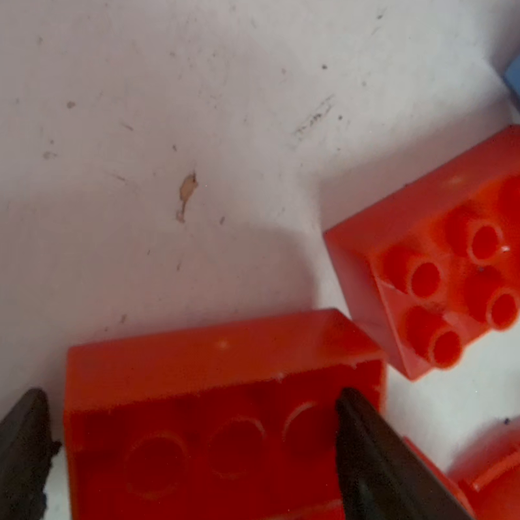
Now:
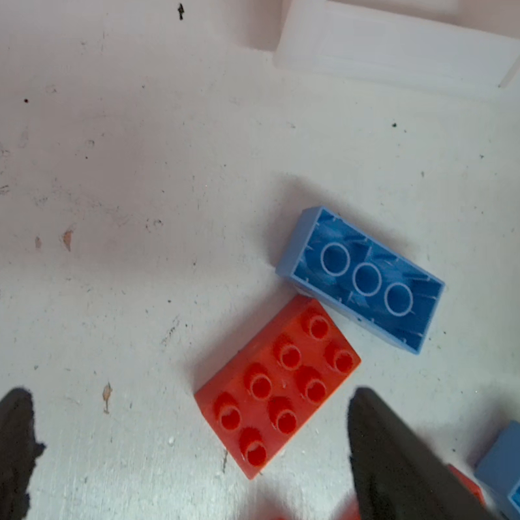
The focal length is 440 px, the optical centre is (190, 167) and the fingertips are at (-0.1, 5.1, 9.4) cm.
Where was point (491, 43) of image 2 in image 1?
out of view
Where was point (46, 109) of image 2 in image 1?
out of view
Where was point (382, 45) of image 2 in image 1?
out of view
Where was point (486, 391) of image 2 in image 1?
out of view
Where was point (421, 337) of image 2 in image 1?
out of view
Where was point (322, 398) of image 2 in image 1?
out of view
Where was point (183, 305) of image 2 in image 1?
[343, 81]
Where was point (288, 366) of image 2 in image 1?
out of view
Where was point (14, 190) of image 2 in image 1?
out of view
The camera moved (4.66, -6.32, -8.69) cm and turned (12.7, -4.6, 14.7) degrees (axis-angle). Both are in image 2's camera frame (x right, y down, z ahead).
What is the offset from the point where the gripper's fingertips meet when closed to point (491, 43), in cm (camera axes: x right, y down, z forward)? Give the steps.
In image 1: out of view, so can't triangulate
Estimated depth ≈ 18.5 cm
Right of the camera ≈ 12.7 cm
Down from the camera ≈ -4.9 cm
Offset = (right, down, depth) - fingertips = (12.7, -4.9, 18.5) - (-0.1, 5.1, 9.4) = (12.8, -10.0, 9.1) cm
Between the fingers? no
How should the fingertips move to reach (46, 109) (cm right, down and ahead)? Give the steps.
In image 1: out of view, so can't triangulate
Estimated depth ≈ 19.9 cm
Right of the camera ≈ -6.5 cm
Down from the camera ≈ -2.4 cm
Offset = (right, down, depth) - fingertips = (-6.5, -2.4, 19.9) - (-0.1, 5.1, 9.4) = (-6.4, -7.5, 10.5) cm
Between the fingers? no
